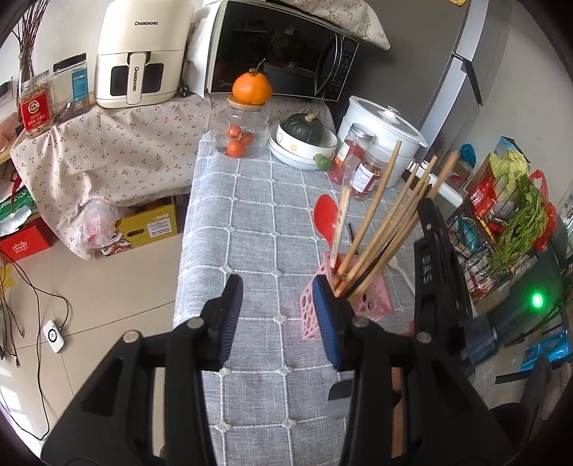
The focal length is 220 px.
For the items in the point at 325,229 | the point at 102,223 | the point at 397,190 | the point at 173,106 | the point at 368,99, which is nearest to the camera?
the point at 325,229

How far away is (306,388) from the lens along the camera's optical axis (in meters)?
0.207

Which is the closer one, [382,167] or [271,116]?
[382,167]

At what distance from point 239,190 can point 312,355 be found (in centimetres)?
30.4

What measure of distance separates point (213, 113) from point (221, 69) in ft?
0.442

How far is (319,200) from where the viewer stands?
0.680ft

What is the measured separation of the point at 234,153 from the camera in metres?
0.459

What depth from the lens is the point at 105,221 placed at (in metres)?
0.401

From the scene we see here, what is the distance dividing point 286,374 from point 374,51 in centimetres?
99.6

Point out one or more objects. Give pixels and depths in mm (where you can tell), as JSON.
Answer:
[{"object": "grey checked tablecloth", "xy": [258, 229], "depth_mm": 354}, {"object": "red spoon", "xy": [326, 219], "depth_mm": 212}, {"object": "table stand spice jars", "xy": [358, 161]}, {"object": "pink holder", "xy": [378, 300], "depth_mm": 221}, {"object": "microwave", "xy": [283, 61], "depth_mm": 457}, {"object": "white pot", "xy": [383, 125], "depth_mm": 415}]

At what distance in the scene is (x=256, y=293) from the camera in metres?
0.283

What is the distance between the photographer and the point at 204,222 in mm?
337

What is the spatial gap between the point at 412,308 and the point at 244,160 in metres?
0.453

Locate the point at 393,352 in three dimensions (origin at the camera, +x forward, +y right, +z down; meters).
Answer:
(0.064, 0.043, 0.047)

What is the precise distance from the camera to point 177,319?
9.96 inches

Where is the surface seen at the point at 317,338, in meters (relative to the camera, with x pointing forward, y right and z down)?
(0.249, 0.051, 0.142)

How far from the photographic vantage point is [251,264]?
311 millimetres

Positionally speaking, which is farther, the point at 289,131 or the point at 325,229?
the point at 289,131
